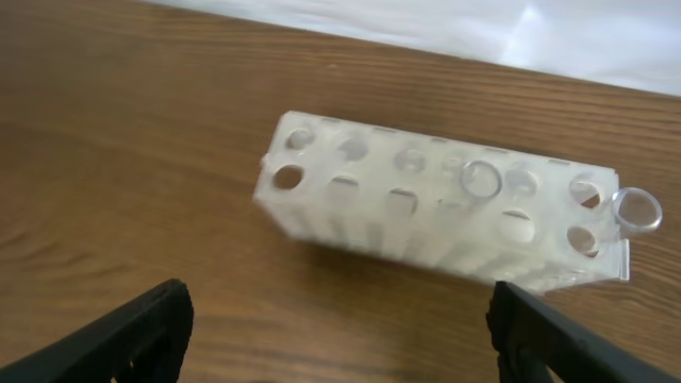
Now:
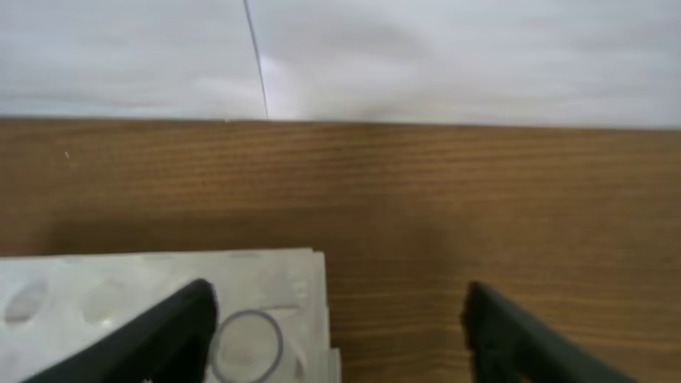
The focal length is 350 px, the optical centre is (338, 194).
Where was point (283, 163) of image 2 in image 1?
[510, 104]
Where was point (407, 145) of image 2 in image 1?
[631, 109]
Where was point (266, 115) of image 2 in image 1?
[496, 59]
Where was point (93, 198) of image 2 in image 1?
[353, 104]
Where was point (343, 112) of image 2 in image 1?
[575, 68]
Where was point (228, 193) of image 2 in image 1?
[461, 120]
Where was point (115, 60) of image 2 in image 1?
out of view
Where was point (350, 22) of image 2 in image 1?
out of view
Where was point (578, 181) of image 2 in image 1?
out of view
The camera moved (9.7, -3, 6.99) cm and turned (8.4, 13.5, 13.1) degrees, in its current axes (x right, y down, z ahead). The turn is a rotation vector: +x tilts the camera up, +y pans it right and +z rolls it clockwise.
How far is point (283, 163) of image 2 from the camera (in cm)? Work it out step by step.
In image 1: (510, 104)
Lens distortion: small
Corrected for the turn = (510, 104) rotated by (-8.4, -13.5, -13.1) degrees = (398, 138)
Parallax in x = 398 − 283 = 115 px
Pixels from centre = 398 − 338 = 60 px
Depth = (focal length × move right − pixels from centre × move ahead) / parallax = (350 × 9.7 − 60 × 6.99) / 115 = (3395 − 419.4) / 115 = 2975.6 / 115 = 25.9 cm
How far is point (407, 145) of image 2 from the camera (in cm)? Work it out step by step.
In image 1: (631, 109)
Lens distortion: small
Corrected for the turn = (631, 109) rotated by (-8.4, -13.5, -13.1) degrees = (490, 125)
Parallax in x = 490 − 407 = 83 px
Pixels from centre = 490 − 338 = 152 px
Depth = (focal length × move right − pixels from centre × move ahead) / parallax = (350 × 9.7 − 152 × 6.99) / 83 = (3395 − 1062.48) / 83 = 2332.52 / 83 = 28.1 cm
